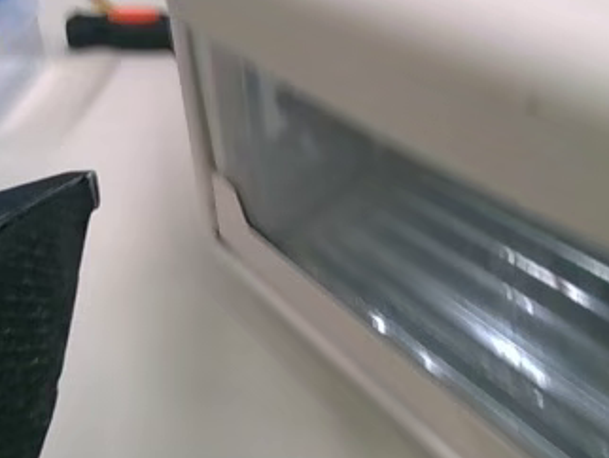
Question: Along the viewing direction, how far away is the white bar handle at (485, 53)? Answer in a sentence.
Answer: Seen from the camera, the white bar handle at (485, 53) lies at a depth of 89 mm.

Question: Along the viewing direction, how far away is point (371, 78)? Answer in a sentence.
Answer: Seen from the camera, point (371, 78) lies at a depth of 111 mm.

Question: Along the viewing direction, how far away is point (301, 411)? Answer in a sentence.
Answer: Seen from the camera, point (301, 411) lies at a depth of 250 mm.

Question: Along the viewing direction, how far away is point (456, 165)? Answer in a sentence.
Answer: Seen from the camera, point (456, 165) lies at a depth of 104 mm.

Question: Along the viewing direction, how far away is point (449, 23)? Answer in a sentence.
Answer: Seen from the camera, point (449, 23) lies at a depth of 94 mm.

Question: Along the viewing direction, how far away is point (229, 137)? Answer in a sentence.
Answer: Seen from the camera, point (229, 137) lies at a depth of 251 mm.

